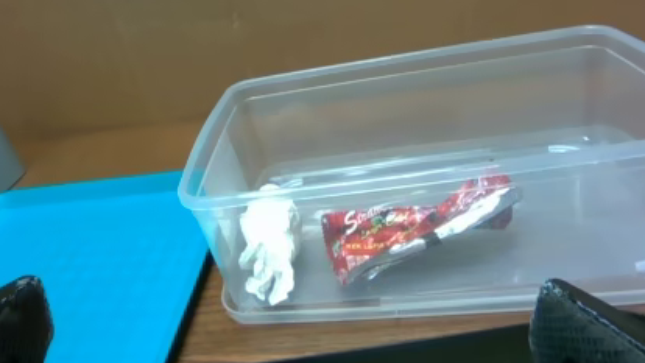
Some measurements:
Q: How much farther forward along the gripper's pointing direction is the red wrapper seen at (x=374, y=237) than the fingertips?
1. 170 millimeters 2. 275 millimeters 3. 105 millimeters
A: 1
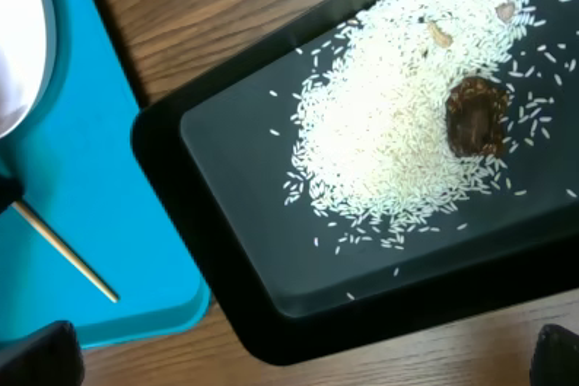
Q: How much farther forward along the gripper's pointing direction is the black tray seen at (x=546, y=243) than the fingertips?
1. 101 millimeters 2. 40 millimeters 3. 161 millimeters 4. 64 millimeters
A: 3
